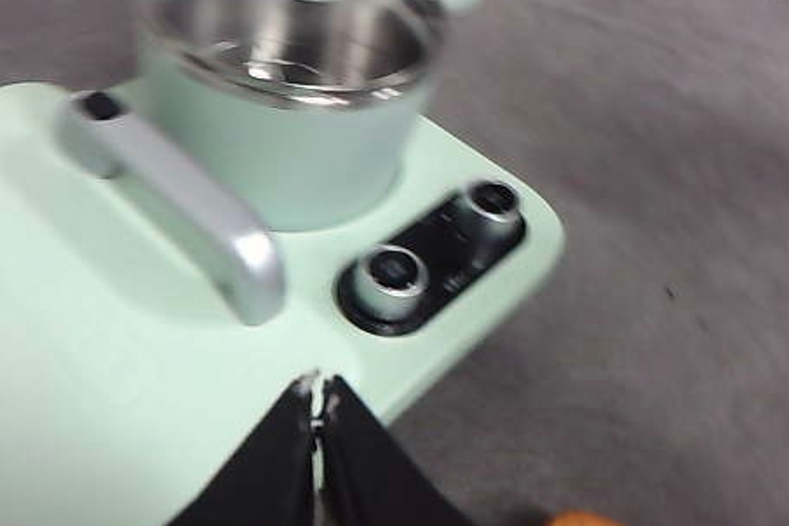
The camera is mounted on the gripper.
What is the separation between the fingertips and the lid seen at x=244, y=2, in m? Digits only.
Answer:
0.375
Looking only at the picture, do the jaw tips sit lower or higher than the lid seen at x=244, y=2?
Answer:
lower
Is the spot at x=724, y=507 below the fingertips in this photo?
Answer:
yes
